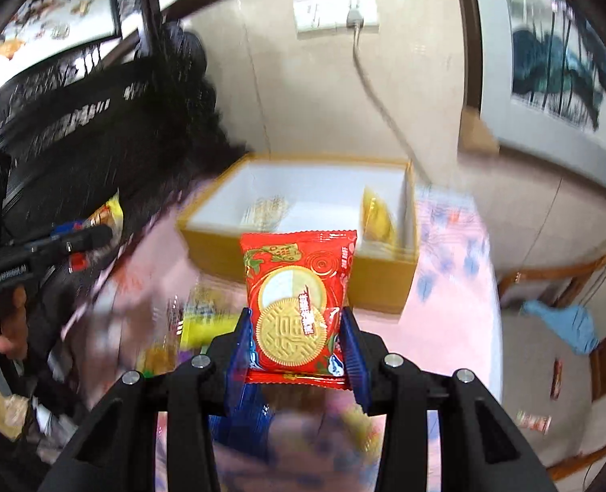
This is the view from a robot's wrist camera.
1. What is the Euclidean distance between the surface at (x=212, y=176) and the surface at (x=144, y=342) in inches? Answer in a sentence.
The distance separating the surface at (x=212, y=176) and the surface at (x=144, y=342) is roughly 20.6in.
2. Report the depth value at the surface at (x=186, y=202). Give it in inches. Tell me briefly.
From the lens, the surface at (x=186, y=202) is about 24.5in away.
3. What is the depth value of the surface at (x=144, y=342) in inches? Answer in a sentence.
Looking through the camera, the surface at (x=144, y=342) is about 12.5in away.
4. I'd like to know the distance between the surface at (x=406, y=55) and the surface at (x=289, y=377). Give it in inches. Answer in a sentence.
The surface at (x=406, y=55) and the surface at (x=289, y=377) sit about 21.6in from each other.
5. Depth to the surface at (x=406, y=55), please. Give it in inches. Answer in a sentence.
The distance between the lens and the surface at (x=406, y=55) is 13.9in.
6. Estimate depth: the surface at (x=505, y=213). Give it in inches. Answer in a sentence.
The camera's distance to the surface at (x=505, y=213) comes out to 19.0in.
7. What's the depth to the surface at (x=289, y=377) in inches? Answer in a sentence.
The image puts the surface at (x=289, y=377) at a depth of 3.9in.
